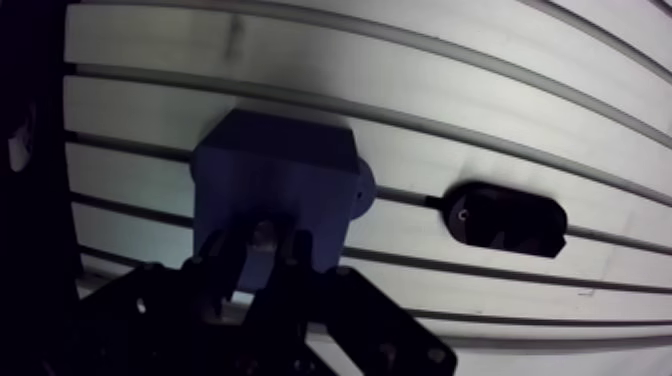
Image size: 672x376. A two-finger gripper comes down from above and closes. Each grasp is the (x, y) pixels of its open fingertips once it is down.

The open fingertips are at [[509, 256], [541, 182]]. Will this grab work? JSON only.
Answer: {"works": true}

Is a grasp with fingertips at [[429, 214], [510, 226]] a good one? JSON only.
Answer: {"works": false, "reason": "finger_hits_object"}

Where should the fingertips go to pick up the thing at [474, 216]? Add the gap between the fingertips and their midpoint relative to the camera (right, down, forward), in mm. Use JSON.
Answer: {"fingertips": [[490, 262], [555, 174]], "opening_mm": 82, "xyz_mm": [137, 15, 250]}

